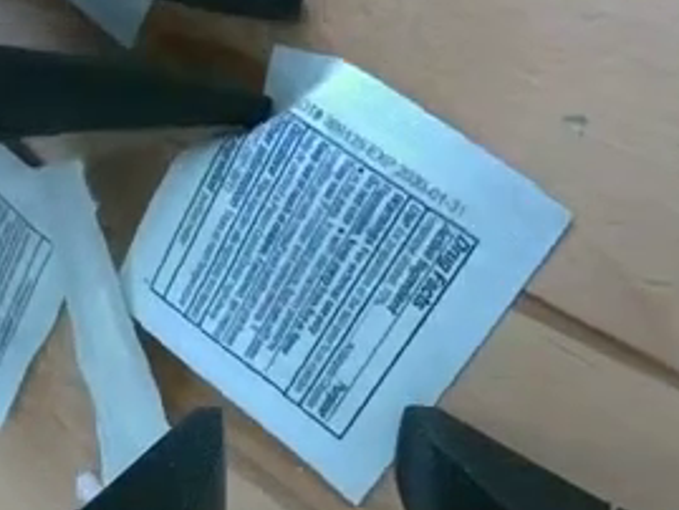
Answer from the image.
Input: For the spot at pixel [69, 223] and the spot at pixel [379, 84], how much farther from the camera is the first in centimeters? Number only.
Output: 3.1
Input: How distant is the spot at pixel [379, 84] from the spot at pixel [306, 124] in centimeters? Number only.
Output: 1.4
Input: is the spot at pixel [536, 220] further away than 4.7 cm from cam
Reply YES or NO.
Output: YES
